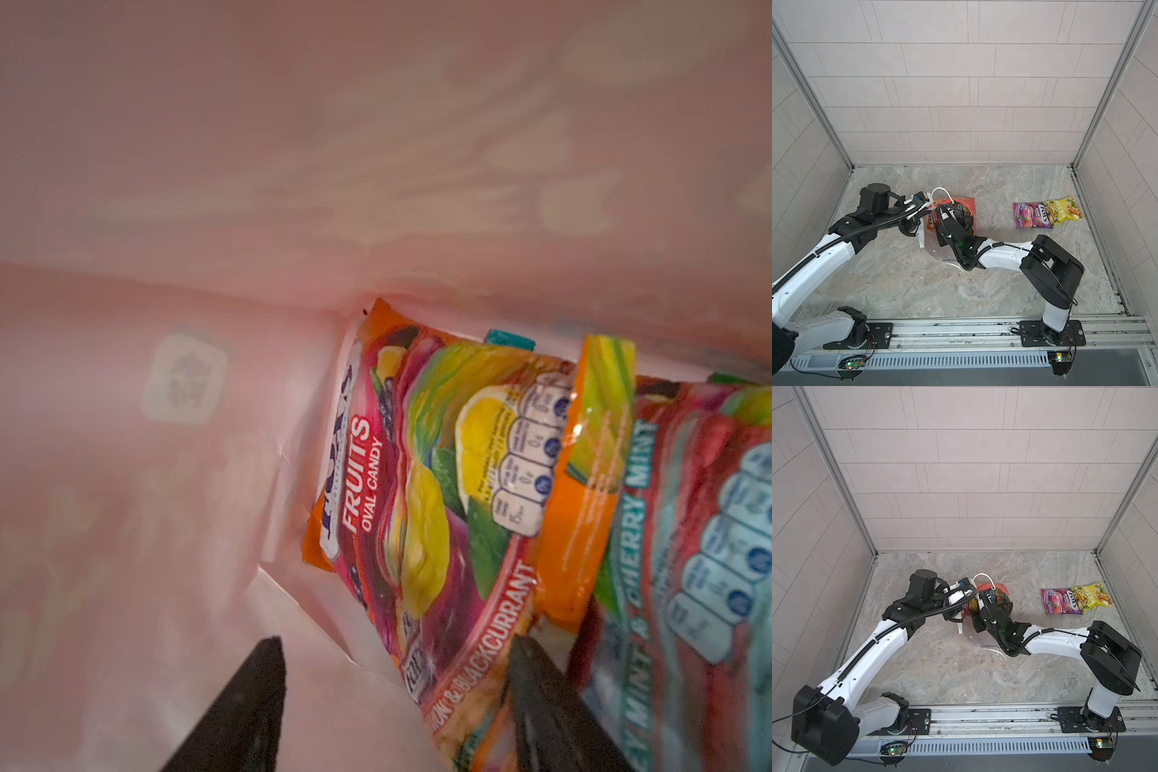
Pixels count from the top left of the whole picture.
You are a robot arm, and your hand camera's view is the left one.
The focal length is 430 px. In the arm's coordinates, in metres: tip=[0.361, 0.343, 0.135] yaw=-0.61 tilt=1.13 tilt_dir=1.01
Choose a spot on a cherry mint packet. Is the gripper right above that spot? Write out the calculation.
Cherry mint packet: at (701, 534)
Going straight down, the gripper lands at: (403, 691)
Gap right in the image ≈ 0.060 m
Gap up in the image ≈ 0.014 m
Image right, in the arm's axes = (cos(yaw), sin(yaw)) = (cos(-0.61), sin(-0.61)) = (0.820, -0.573)
Image up, in the arm's axes = (-sin(yaw), cos(yaw)) = (0.573, 0.820)
Move = gap right · image right + gap up · image up = 0.060 · (0.820, -0.573) + 0.014 · (0.573, 0.820) = (0.057, -0.023) m
Goal = tip + move = (0.361, 0.343) + (0.057, -0.023) = (0.418, 0.320) m
Length of the move = √(0.057² + (-0.023)²) = 0.061 m
Lined up (within 0.02 m)? 0.061 ≥ 0.02, so no
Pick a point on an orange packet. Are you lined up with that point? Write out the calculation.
Orange packet: at (386, 480)
Going straight down, the gripper lands at: (403, 691)
Gap right in the image ≈ -0.004 m
Gap up in the image ≈ 0.056 m
Image right, in the arm's axes = (cos(yaw), sin(yaw)) = (cos(-0.61), sin(-0.61)) = (0.820, -0.573)
Image up, in the arm's axes = (-sin(yaw), cos(yaw)) = (0.573, 0.820)
Move = gap right · image right + gap up · image up = -0.004 · (0.820, -0.573) + 0.056 · (0.573, 0.820) = (0.029, 0.048) m
Goal = tip + move = (0.361, 0.343) + (0.029, 0.048) = (0.390, 0.391) m
Length of the move = √(0.029² + 0.048²) = 0.056 m
Lined up (within 0.02 m)? 0.056 ≥ 0.02, so no
